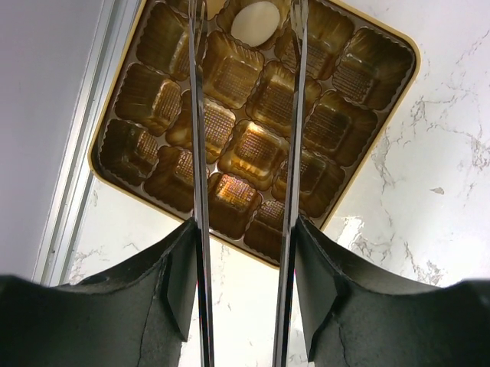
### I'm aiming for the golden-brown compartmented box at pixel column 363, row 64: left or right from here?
Should be right.

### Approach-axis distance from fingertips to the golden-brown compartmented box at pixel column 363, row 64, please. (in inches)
Close to 5.5 in.

